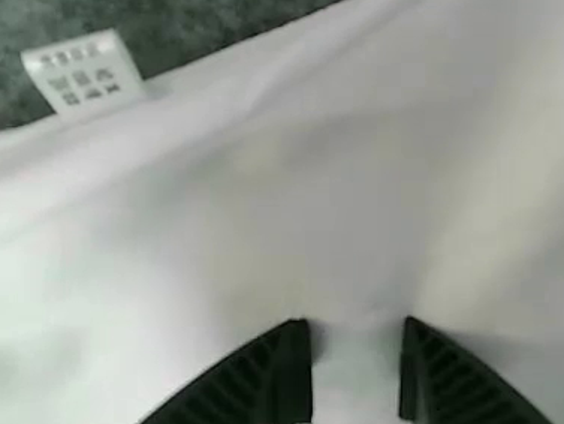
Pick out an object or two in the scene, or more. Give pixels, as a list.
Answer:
- small tag (86, 71)

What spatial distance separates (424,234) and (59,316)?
82 millimetres

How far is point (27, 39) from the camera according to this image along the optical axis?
153mm

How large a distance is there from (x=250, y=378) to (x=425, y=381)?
0.101ft

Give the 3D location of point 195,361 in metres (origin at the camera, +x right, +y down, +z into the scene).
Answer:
(-0.019, 0.033, 0.151)

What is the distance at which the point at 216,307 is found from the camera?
15.0 centimetres

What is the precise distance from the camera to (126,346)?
15.2cm

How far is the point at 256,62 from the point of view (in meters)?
0.14

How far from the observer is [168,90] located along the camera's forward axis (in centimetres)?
14.3

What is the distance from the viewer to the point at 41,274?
0.15m

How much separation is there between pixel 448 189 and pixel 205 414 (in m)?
0.07

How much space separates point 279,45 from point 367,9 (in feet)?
0.06

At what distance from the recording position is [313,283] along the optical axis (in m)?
0.15

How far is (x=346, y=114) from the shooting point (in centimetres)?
14.4

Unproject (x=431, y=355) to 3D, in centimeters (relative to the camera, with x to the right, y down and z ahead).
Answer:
(2.9, 2.8, 12.9)
